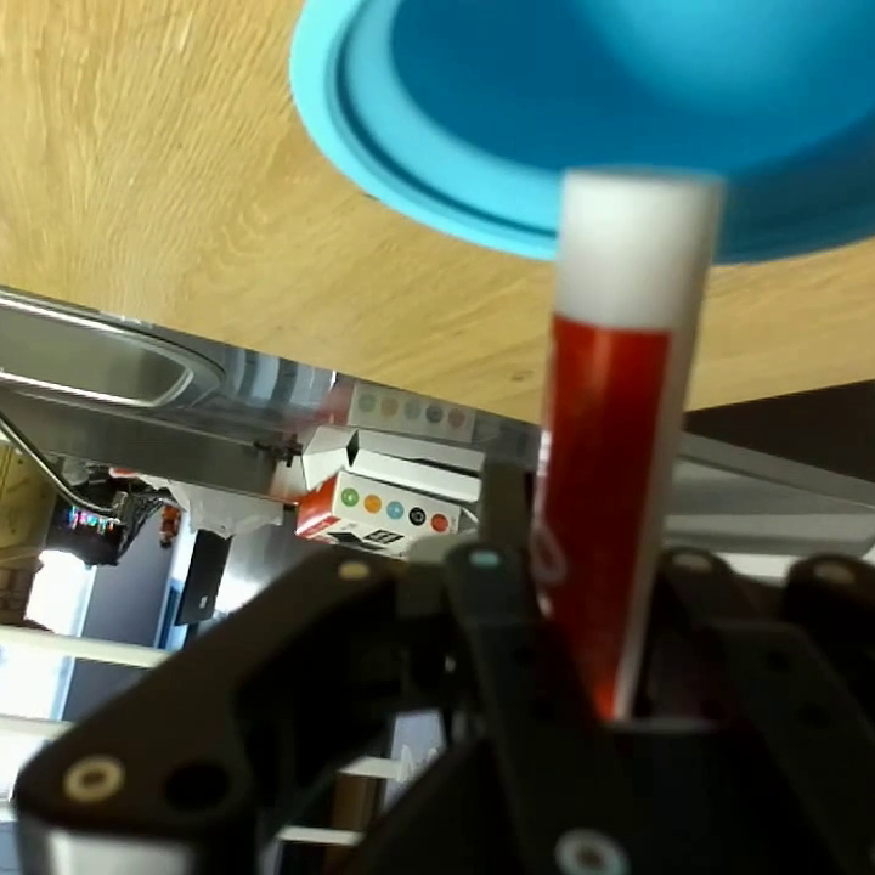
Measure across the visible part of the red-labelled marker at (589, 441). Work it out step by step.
True size: about 1.8 cm
Edge pixels: (542, 438), (675, 449)
Size in the image = sqrt((675 - 542)^2 + (449 - 438)^2) = 133 px
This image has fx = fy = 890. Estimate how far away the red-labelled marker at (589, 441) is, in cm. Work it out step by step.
Distance from the camera = focal length * true size / size in the image = 890 * 1.8 / 133 = 12.0 cm
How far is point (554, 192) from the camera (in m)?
0.164
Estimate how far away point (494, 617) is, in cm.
10.6
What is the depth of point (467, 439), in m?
0.998
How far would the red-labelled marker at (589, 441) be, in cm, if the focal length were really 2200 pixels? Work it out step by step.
Distance from the camera = focal length * true size / size in the image = 2200 * 1.8 / 133 = 29.8 cm
